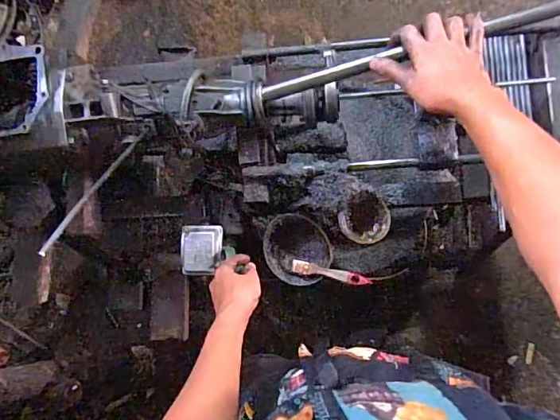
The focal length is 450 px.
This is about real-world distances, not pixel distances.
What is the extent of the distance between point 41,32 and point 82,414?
4.385 ft

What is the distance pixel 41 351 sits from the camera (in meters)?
1.43

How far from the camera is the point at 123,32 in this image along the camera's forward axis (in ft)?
5.24

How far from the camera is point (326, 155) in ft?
2.61

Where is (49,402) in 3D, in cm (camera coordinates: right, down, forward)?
(-70.3, 58.9, 137.3)

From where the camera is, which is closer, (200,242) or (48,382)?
(200,242)

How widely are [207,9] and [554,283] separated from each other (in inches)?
60.47

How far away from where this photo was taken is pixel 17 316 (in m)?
1.44

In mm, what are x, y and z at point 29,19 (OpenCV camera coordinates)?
(-912, -694, 1638)

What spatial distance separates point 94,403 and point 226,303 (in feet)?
3.54

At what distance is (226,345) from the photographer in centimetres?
51.9

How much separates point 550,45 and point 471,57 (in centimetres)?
30.2

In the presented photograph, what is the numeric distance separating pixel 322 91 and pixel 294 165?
0.417ft

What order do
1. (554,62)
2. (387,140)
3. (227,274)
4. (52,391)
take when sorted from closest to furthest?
(227,274), (554,62), (387,140), (52,391)

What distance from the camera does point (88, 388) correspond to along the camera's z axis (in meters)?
1.41

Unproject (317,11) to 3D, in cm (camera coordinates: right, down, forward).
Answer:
(12.9, -67.7, 153.4)

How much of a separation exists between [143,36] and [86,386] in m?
1.19

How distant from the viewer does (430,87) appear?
47.4cm

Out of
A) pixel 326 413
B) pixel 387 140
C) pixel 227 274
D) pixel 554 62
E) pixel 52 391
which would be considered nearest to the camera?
pixel 326 413

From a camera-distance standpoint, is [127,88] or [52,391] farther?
[52,391]

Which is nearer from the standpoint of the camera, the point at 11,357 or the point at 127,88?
the point at 127,88

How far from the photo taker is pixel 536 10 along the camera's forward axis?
566 millimetres

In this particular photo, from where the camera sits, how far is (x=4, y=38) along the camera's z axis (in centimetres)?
161.7
